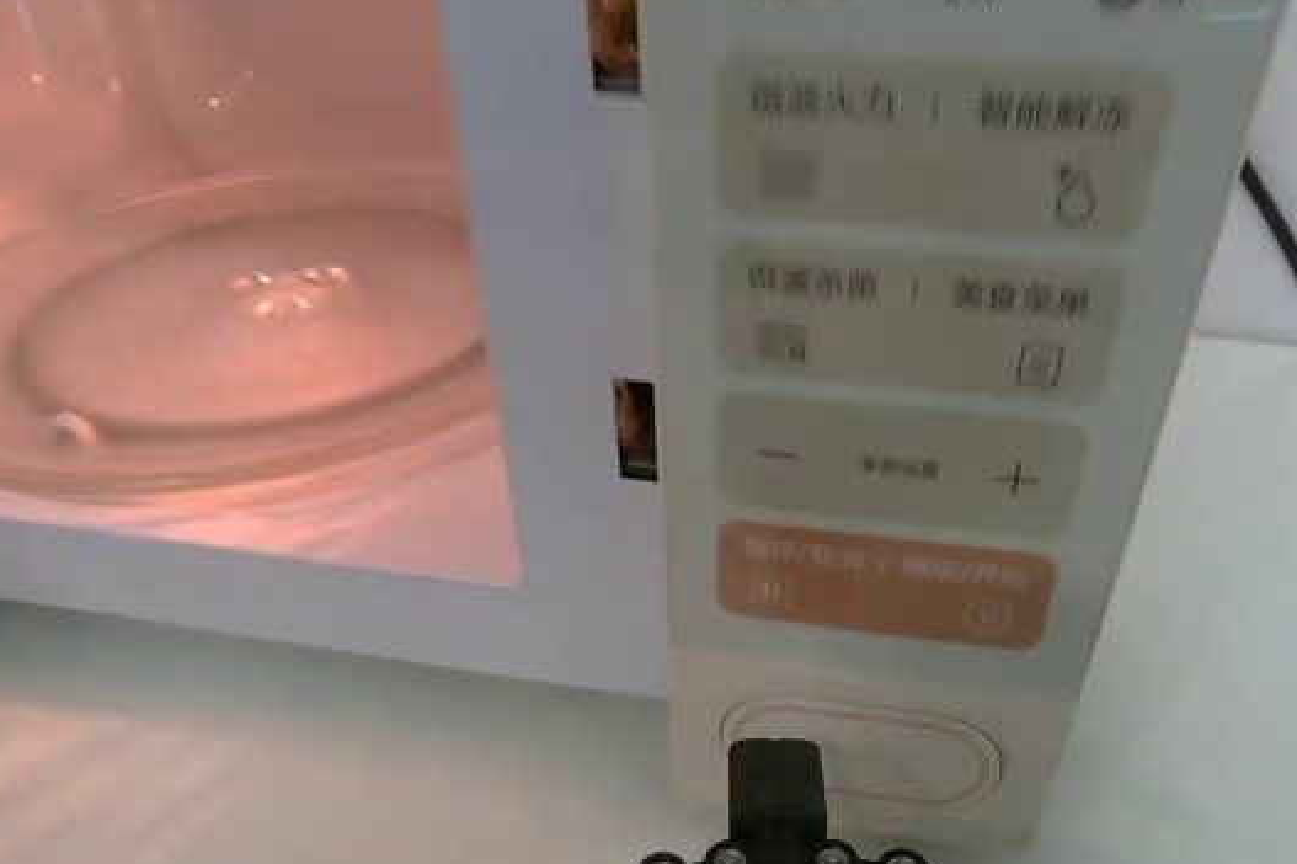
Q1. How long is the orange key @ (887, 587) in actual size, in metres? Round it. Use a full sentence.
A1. Measured end to end, the orange key @ (887, 587) is approximately 0.06 m.

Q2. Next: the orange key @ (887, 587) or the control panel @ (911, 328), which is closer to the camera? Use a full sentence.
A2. Between the orange key @ (887, 587) and the control panel @ (911, 328), the lens is nearest to the control panel.

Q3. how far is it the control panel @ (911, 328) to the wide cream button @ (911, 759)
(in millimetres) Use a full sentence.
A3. The control panel @ (911, 328) and the wide cream button @ (911, 759) are 97 mm apart.

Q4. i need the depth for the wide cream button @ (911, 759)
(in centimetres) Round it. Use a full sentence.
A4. The wide cream button @ (911, 759) sits 19 cm from the camera.

